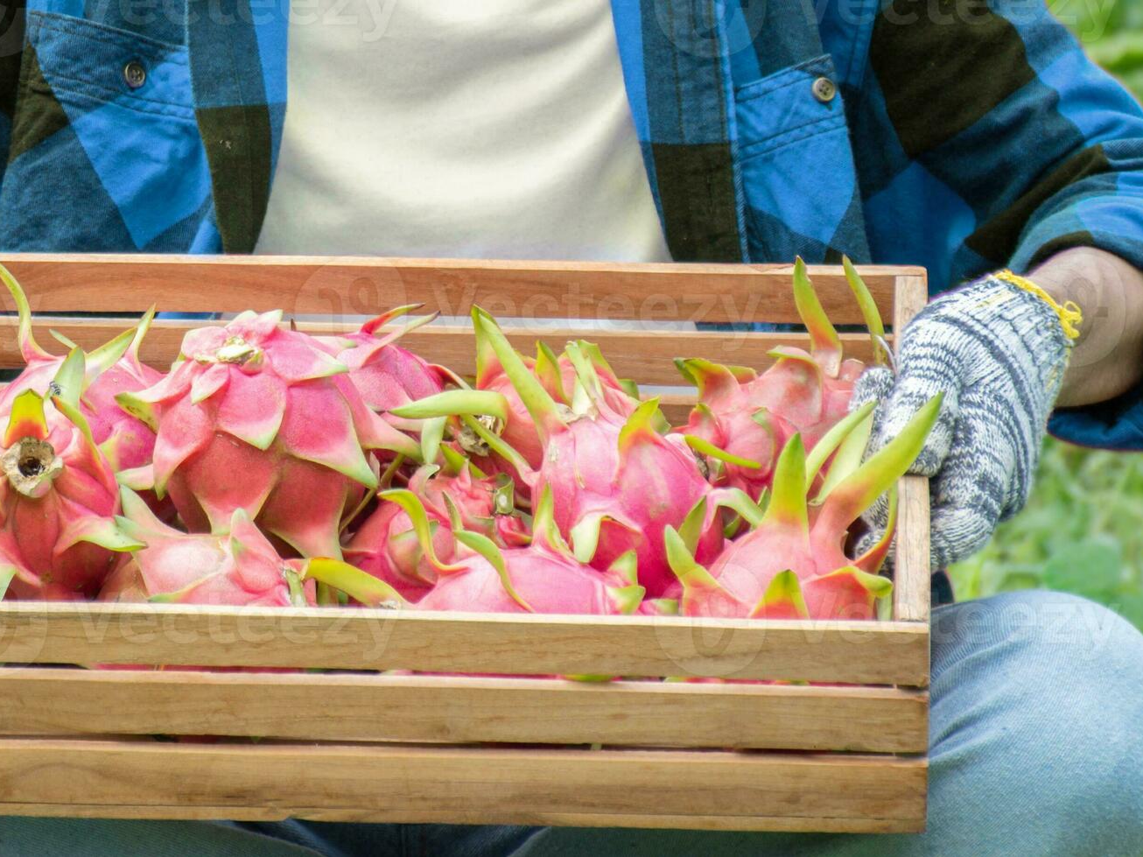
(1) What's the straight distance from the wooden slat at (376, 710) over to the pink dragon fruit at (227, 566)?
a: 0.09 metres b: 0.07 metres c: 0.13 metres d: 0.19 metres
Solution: a
